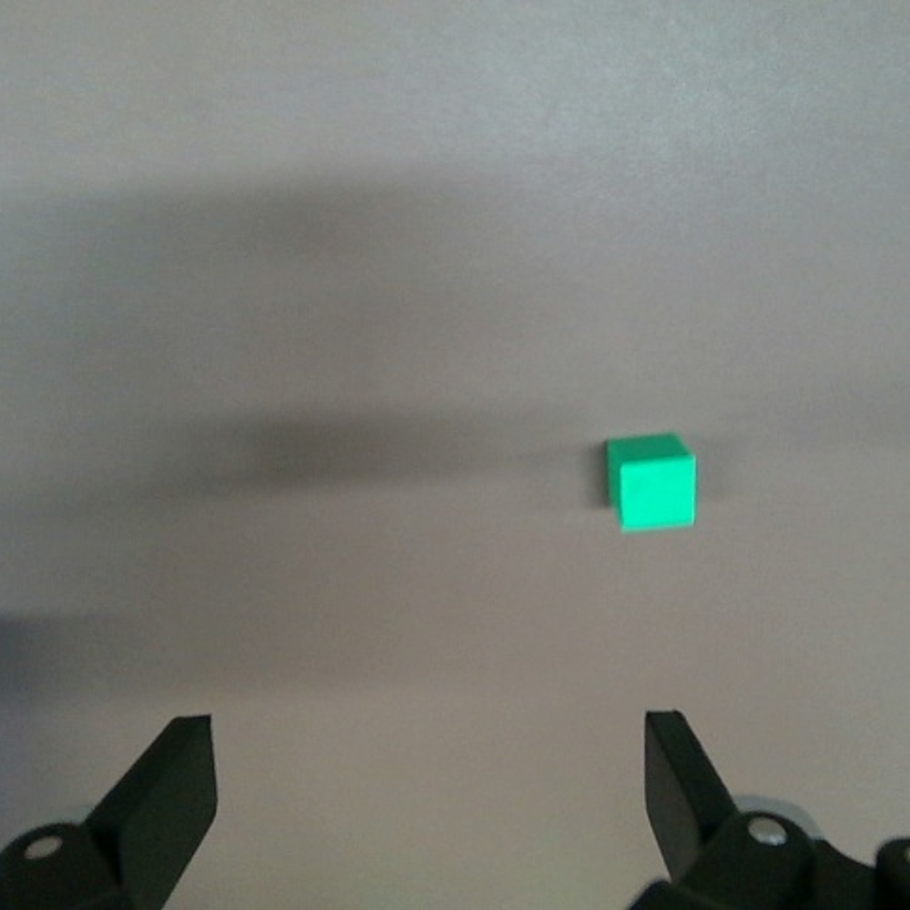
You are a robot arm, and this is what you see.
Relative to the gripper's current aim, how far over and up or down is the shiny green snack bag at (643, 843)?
I don't see the shiny green snack bag anywhere in the frame.
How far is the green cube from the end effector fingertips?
The fingertips are 0.208m from the green cube.
